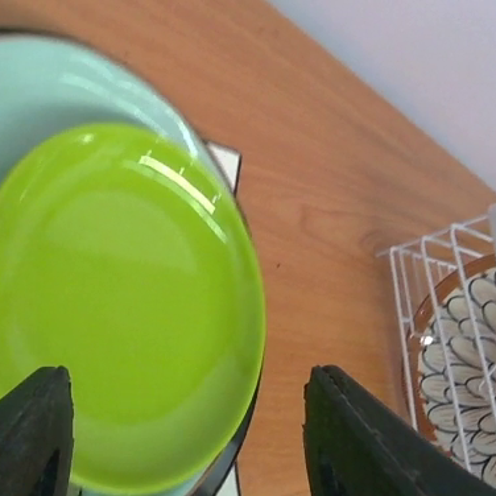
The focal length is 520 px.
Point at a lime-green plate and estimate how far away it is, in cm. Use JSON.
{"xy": [118, 271], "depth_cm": 23.1}
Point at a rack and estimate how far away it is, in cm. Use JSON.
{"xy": [413, 280], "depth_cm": 52.4}
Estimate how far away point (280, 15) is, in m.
0.472
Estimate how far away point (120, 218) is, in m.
0.237
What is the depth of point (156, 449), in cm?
21.0
